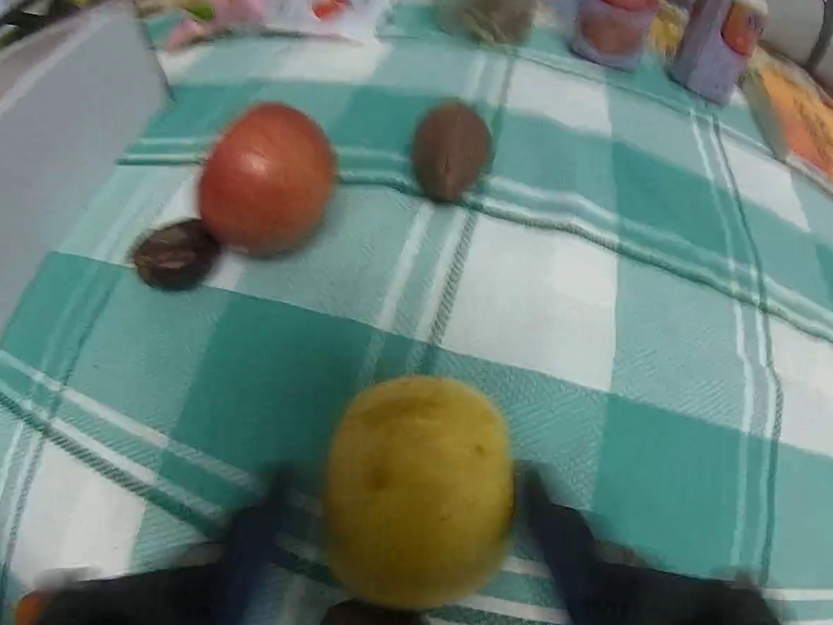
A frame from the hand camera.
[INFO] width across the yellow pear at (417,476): 4.6 centimetres
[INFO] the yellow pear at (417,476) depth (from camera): 9.4 centimetres
